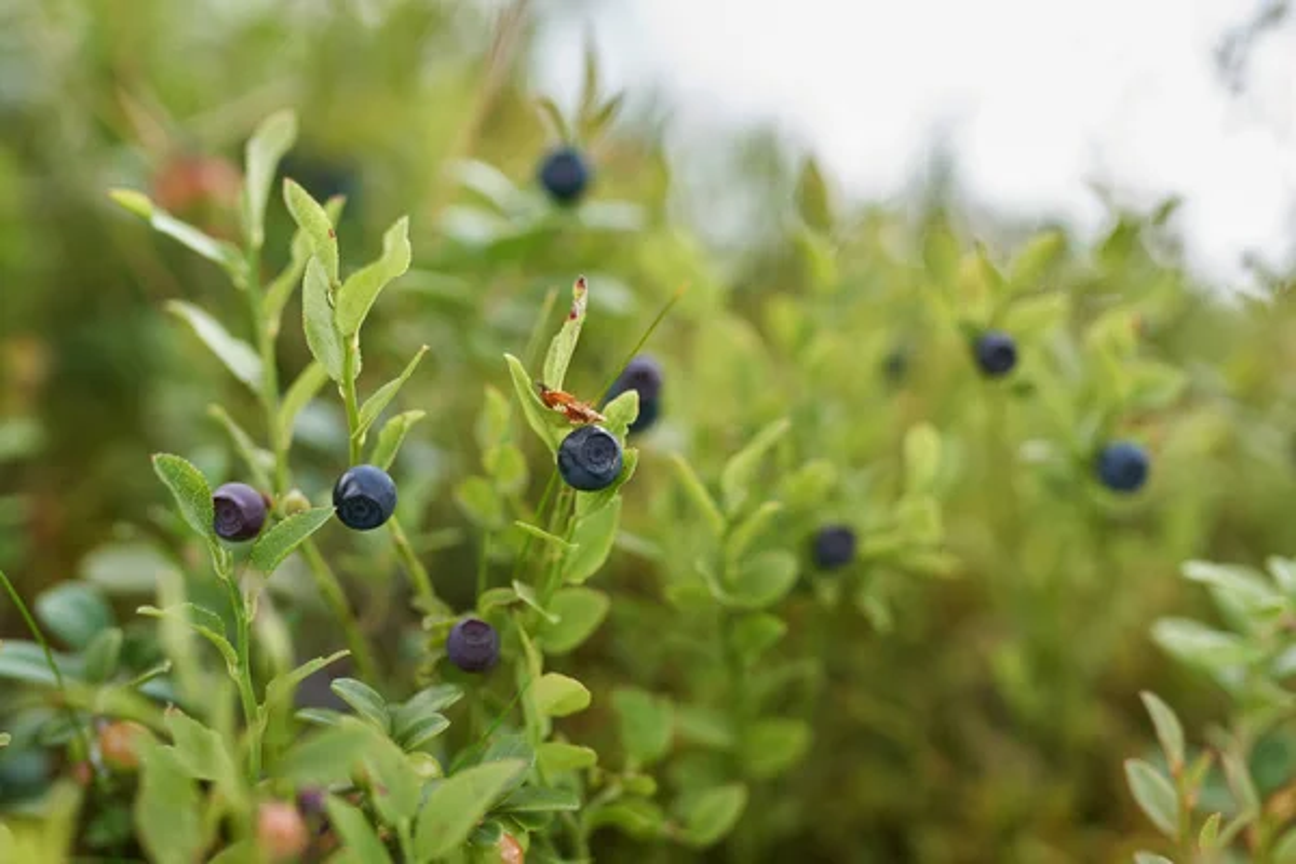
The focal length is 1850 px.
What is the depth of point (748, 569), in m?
0.244
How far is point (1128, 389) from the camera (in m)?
0.264
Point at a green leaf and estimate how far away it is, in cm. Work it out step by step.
Pixel: (264, 169)
Opposite edges: (249, 243), (279, 111)
Size in pixels = √((279 − 249)² + (243 − 111)²) = 135 px
Physical size ≈ 1.7 cm
Depth = focal length × physical size / size in pixels = 1850 × 1.7 / 135 = 23.3 cm
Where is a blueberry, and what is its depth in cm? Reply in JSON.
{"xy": [644, 385], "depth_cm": 23.6}
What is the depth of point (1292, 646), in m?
0.245
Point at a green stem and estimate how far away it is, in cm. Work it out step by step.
Pixel: (245, 672)
Opposite edges: (232, 573), (258, 780)
Size in pixels = √((258 − 232)² + (780 − 573)²) = 209 px
Physical size ≈ 2.2 cm
Depth = focal length × physical size / size in pixels = 1850 × 2.2 / 209 = 19.5 cm
